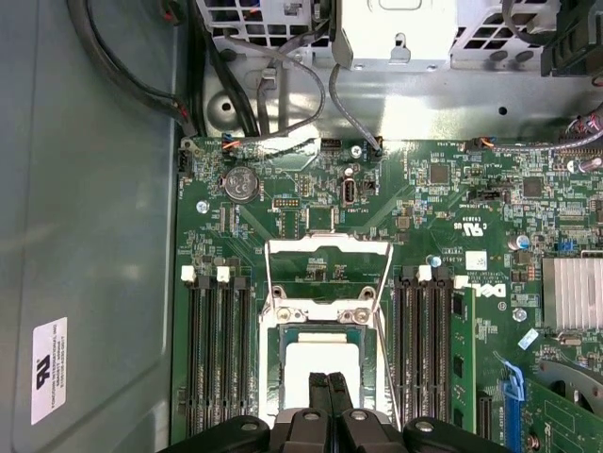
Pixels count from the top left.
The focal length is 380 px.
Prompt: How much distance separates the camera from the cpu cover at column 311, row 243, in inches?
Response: Looks like 8.9 inches.

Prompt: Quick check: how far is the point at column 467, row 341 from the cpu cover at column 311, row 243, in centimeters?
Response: About 10.1 centimeters apart.

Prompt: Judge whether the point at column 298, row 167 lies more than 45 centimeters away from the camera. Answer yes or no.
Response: No

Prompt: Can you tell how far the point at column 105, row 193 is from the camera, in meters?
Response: It's about 0.155 meters away.

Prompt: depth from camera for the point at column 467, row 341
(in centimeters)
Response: Maybe 19.9 centimeters.

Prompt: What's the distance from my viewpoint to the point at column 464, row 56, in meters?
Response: About 0.246 meters from the camera.

